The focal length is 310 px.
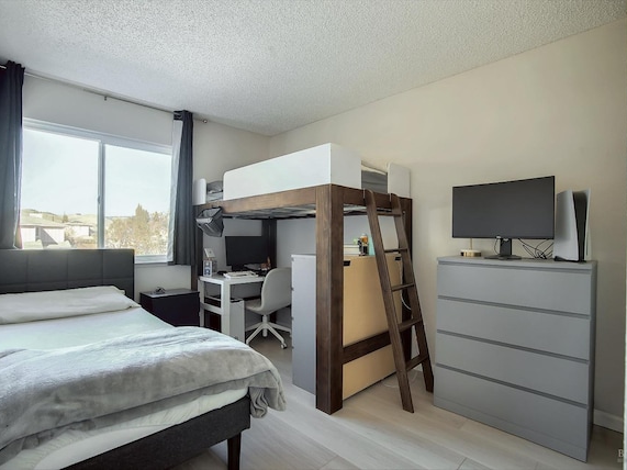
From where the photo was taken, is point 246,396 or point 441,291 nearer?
point 246,396

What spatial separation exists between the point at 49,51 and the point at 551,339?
13.4ft

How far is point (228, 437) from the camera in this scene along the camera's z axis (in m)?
1.56

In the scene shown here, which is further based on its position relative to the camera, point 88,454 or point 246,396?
point 246,396

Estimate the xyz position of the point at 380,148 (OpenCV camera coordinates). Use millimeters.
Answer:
(710, -923, 3368)

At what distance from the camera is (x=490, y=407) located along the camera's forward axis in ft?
6.94

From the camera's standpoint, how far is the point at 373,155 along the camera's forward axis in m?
3.42

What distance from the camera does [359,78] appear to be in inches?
114

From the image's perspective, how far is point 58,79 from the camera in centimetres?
285

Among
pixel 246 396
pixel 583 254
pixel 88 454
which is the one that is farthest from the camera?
pixel 583 254

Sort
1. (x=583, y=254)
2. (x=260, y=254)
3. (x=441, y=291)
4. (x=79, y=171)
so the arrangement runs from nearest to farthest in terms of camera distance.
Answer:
(x=583, y=254), (x=441, y=291), (x=79, y=171), (x=260, y=254)

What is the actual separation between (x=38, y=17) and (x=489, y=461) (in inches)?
153

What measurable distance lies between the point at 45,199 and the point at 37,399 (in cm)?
250

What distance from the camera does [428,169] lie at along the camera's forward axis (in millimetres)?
3014

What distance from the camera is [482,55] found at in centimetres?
254

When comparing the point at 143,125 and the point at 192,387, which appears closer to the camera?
the point at 192,387

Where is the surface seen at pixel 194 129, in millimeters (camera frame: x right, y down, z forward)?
(-1479, -1318, 3846)

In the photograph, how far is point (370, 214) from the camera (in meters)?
2.53

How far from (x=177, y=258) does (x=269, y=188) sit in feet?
5.03

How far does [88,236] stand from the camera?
3103 millimetres

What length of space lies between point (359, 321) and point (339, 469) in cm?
106

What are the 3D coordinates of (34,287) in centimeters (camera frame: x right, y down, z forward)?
(-245, 46, 268)

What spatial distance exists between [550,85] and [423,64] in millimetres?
945
